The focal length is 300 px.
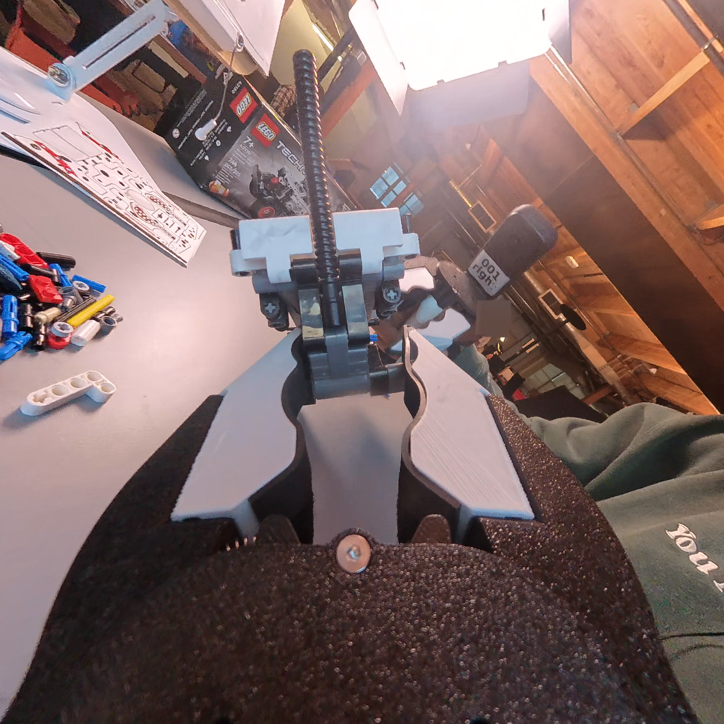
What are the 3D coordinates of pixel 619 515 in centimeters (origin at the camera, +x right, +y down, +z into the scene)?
(24.7, 14.7, 29.1)

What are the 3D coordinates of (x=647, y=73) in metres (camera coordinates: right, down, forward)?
(2.472, -2.498, 2.629)

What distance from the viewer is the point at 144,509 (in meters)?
0.06

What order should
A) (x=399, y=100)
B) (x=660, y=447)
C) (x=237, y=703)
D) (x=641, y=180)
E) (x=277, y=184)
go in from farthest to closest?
(x=641, y=180)
(x=399, y=100)
(x=277, y=184)
(x=660, y=447)
(x=237, y=703)

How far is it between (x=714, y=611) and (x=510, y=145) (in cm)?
497.8

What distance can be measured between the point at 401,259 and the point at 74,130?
0.35 metres

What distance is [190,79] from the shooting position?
5.135 ft

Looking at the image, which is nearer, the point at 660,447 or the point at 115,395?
the point at 115,395

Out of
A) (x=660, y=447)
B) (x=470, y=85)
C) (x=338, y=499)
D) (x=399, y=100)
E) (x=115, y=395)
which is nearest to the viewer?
(x=115, y=395)

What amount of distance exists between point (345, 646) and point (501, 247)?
1.010 feet

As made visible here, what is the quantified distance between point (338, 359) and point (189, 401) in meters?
0.13

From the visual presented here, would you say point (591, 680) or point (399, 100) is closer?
point (591, 680)

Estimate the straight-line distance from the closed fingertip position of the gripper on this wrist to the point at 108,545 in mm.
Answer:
117

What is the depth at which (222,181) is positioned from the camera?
43.3 cm

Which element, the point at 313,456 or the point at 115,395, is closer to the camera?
the point at 115,395

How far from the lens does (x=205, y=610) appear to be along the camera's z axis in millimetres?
45

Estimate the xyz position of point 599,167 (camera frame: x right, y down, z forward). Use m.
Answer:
(2.522, -2.065, 3.228)

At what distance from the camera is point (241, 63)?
0.32 metres

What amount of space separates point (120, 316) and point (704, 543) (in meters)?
0.45

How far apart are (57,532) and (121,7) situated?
1.82 meters

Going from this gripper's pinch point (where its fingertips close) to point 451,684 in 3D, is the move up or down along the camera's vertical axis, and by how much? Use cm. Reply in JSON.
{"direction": "down", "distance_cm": 5.6}

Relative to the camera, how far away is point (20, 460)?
11.7cm

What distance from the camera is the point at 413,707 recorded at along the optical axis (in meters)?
0.04

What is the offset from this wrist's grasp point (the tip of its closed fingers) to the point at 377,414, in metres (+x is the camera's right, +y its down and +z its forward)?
(0.020, 0.084, 0.251)

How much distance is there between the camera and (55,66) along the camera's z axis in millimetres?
281

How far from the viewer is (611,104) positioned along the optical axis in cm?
299.5

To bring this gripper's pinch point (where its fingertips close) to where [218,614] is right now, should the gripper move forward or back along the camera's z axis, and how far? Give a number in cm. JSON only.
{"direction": "back", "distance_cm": 10.8}
